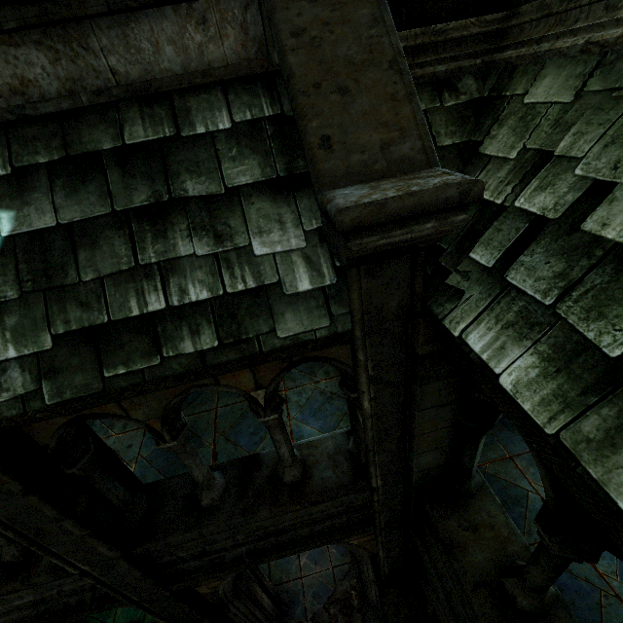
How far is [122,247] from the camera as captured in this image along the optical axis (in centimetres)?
222

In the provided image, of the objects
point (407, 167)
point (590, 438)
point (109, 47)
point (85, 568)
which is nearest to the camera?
point (590, 438)

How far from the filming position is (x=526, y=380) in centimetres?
149

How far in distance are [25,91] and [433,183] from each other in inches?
120

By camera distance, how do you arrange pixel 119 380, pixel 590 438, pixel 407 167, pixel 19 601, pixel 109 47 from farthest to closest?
1. pixel 19 601
2. pixel 109 47
3. pixel 119 380
4. pixel 407 167
5. pixel 590 438

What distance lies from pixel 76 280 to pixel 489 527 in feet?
13.9

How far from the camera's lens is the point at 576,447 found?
1.24 m

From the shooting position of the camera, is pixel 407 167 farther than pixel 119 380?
No

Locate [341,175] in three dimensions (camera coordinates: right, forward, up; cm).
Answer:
(16, 168, 73)

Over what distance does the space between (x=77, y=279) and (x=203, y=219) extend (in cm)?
97

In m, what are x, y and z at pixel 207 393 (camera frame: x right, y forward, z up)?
(-2.15, 6.45, -1.70)

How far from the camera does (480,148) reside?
232cm

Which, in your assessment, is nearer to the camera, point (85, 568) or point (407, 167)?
point (407, 167)

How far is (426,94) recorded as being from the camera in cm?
245

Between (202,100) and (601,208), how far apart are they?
8.59ft

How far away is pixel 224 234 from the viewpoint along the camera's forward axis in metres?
2.26

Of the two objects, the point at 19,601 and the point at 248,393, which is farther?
the point at 19,601

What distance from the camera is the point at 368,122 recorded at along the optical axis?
1732 mm

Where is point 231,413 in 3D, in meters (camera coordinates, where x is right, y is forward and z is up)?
(-1.53, 5.93, -1.94)

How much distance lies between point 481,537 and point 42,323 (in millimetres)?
4174

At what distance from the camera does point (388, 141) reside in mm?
1722

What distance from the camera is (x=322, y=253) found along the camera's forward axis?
7.49 ft

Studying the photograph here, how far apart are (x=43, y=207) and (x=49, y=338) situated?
3.07 ft
